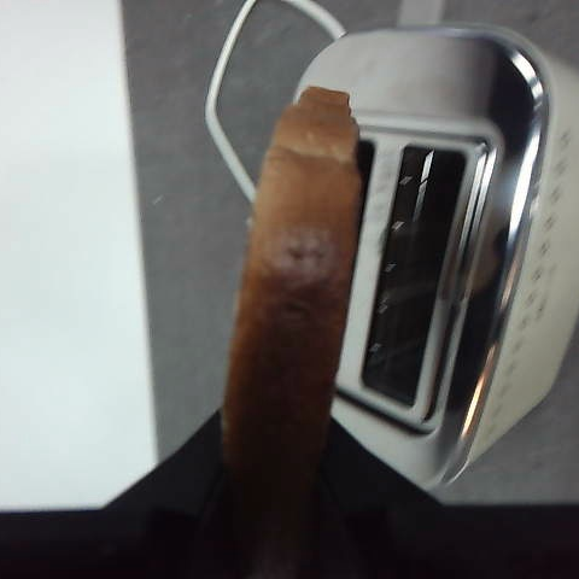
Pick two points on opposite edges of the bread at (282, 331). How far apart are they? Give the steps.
Actual span ~ 1.6 cm
Opposite edges: (236, 324), (342, 342)
Apparent span = sqrt((342 - 236)**2 + (342 - 324)**2) = 108 px
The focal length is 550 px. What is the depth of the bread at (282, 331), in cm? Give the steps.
Distance from the camera = focal length * actual span / apparent span = 550 * 1.6 / 108 = 8.1 cm
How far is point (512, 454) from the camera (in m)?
0.47
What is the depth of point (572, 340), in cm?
41.9
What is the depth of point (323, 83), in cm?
31.2
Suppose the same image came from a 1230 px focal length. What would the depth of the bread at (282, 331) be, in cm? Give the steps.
Distance from the camera = focal length * actual span / apparent span = 1230 * 1.6 / 108 = 18.2 cm
